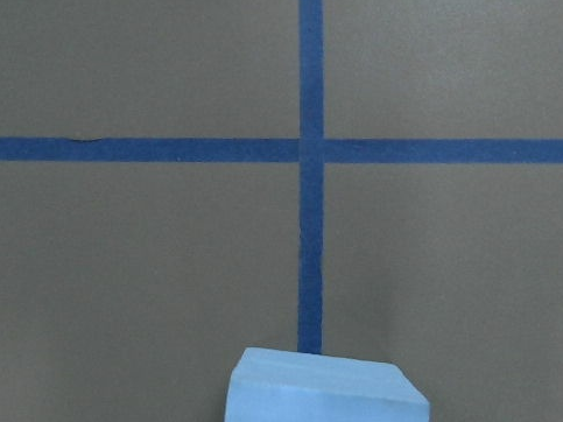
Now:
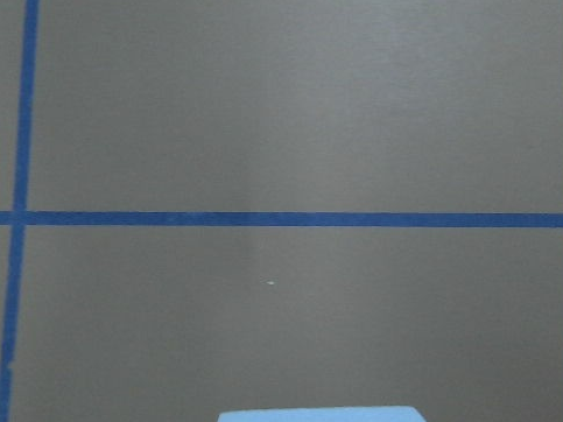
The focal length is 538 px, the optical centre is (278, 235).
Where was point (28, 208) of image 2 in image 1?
[328, 134]
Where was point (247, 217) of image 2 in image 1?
out of view
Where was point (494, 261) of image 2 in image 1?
out of view
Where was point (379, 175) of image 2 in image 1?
out of view
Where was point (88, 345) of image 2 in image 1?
[437, 370]
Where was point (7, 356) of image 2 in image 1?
hidden
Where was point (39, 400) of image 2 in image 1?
out of view
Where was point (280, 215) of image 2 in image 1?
out of view
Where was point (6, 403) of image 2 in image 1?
out of view
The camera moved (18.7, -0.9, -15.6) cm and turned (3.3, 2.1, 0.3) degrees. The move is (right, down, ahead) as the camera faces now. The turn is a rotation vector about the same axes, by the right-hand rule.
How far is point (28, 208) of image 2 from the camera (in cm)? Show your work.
In image 1: (328, 134)
Lens distortion: small
Without the rotation = (328, 134) rotated by (-3.3, -2.1, -0.3) degrees = (307, 166)
Disparity in x = 307 - 28 = 279 px
Pixels from centre = 307 - 278 = 29 px
Depth = (focal length * move right - pixels from centre * move ahead) / disparity = (538 * 18.7 - 29 * (-15.6)) / 279 = (10060.6 - (-452.4)) / 279 = 10513 / 279 = 37.7 cm
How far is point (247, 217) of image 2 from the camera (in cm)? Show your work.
In image 1: out of view, so can't triangulate
Estimated depth ~ 37.8 cm
